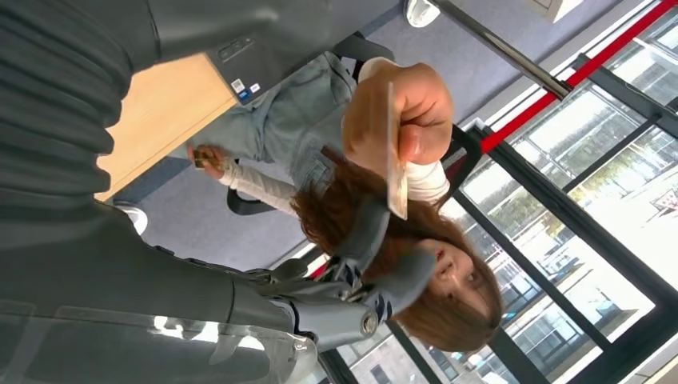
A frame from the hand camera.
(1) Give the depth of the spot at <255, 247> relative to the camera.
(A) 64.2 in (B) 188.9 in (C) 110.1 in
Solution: C
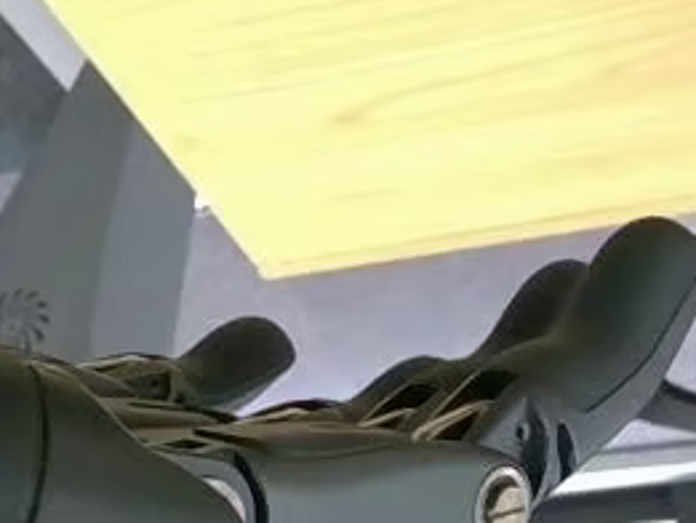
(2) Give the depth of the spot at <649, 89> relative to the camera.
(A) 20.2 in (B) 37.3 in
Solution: A
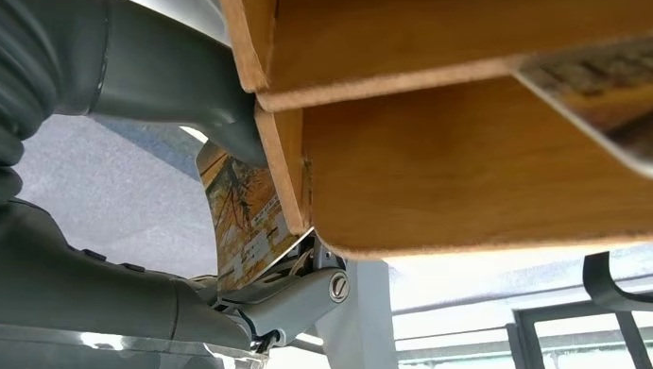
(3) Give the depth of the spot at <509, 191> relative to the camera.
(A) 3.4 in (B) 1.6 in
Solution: A
